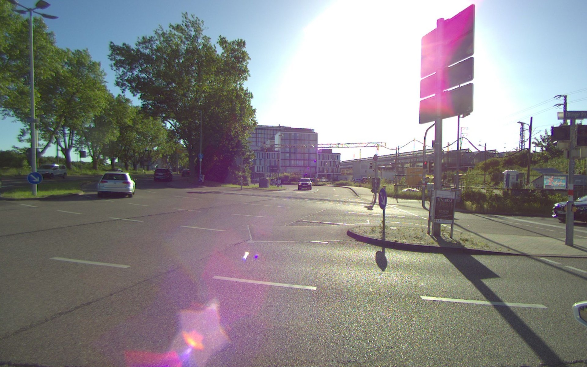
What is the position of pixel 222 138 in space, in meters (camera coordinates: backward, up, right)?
(-43.44, 6.62, -10.54)

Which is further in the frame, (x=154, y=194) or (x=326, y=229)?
(x=154, y=194)

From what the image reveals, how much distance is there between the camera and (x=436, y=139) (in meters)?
8.38

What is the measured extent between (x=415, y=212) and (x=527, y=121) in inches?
968

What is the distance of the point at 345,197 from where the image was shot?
84.3 ft

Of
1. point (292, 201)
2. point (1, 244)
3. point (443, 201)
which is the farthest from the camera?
point (292, 201)

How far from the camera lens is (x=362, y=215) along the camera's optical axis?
1303 cm

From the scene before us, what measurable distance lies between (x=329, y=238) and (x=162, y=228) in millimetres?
4379

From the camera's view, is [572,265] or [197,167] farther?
[197,167]

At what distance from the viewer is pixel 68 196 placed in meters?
15.5

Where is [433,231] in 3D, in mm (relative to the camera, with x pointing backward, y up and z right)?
(-8454, -1226, 3864)

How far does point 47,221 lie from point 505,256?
11442 millimetres

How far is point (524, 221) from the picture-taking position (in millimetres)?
13871

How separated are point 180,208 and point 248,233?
5.79 m

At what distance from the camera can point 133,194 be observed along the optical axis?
1888cm

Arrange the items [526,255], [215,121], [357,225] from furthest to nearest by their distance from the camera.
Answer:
[215,121] > [357,225] > [526,255]

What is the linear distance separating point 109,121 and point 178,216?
6592 centimetres

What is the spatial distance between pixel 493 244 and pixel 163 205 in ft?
40.7

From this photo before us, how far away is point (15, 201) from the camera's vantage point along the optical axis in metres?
12.7

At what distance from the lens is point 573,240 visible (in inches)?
340

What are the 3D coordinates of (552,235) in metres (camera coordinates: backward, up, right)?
(-9.27, -1.49, 7.90)

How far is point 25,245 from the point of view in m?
5.65
